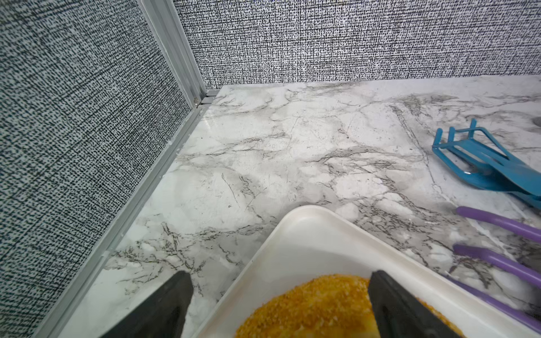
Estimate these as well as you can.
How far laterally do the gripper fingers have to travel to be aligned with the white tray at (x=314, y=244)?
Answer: That's 3.6 centimeters right.
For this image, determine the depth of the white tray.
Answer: That's 17.6 centimeters.
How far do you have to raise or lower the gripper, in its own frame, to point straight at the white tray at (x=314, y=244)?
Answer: Shift 4.8 centimeters down.
